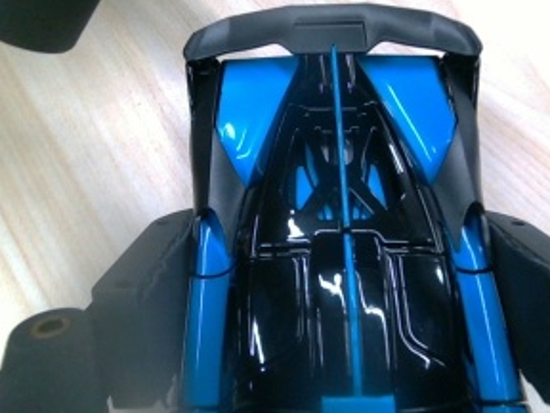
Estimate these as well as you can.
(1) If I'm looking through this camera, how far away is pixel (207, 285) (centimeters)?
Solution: Depth: 7.6cm.
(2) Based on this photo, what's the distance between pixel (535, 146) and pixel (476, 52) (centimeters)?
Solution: Close to 5.4cm.
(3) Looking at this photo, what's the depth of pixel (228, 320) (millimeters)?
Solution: Roughly 74mm from the viewpoint.
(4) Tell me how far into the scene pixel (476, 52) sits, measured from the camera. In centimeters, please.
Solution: 8.4cm.
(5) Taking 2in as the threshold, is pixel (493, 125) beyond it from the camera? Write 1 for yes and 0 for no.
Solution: 1
